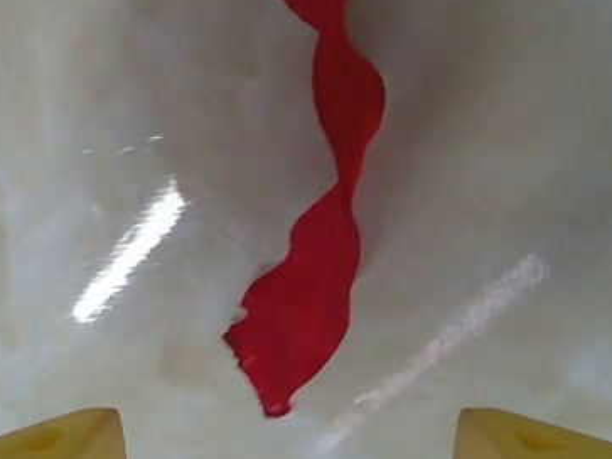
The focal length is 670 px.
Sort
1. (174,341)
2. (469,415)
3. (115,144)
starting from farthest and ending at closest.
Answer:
(174,341), (115,144), (469,415)

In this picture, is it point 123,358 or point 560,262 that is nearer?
point 560,262

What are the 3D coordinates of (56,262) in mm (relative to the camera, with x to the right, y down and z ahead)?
(-48, 6, 126)

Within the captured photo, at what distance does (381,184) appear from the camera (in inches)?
4.35

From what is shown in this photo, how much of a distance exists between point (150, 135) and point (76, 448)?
53 mm

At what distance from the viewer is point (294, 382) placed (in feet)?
0.43

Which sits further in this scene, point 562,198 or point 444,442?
point 444,442

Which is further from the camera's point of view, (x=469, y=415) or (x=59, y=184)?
(x=59, y=184)

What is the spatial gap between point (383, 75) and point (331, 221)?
0.089 ft

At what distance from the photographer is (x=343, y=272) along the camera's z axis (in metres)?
0.12

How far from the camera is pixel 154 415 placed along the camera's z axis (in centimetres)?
14.4

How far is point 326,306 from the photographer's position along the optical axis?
0.12m

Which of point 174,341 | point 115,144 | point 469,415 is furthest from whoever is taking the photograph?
point 174,341

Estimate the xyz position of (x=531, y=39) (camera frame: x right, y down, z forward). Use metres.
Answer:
(0.033, -0.028, 0.096)

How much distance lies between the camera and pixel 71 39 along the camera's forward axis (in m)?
0.10

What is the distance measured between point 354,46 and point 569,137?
3.6cm

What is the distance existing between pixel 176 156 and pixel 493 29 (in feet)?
0.18

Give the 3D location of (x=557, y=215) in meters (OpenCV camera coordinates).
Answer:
(0.041, -0.002, 0.110)

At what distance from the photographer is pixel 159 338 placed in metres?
0.13

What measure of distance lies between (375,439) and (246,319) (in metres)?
0.04

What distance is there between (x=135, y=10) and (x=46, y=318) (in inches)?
2.64

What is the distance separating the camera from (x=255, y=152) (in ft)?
0.36

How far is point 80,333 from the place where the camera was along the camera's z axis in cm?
13.4
